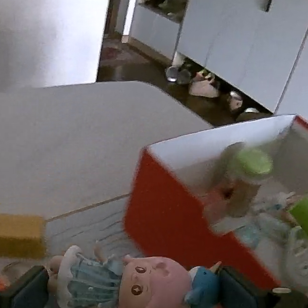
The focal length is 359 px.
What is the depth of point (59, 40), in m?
1.275
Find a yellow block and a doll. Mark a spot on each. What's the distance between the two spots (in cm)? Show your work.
Yellow block: pixel (8, 234), depth ≈ 33.2 cm
Doll: pixel (123, 288), depth ≈ 13.4 cm
Difference across the image ≈ 11.0 cm
Depth difference = 33.2 − 13.4 = 19.8 cm
Total distance = √(difference across the image² + depth difference²) = √(11.0² + 19.8²) = 22.7 cm
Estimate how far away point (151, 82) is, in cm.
263.6
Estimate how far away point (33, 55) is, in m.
1.258
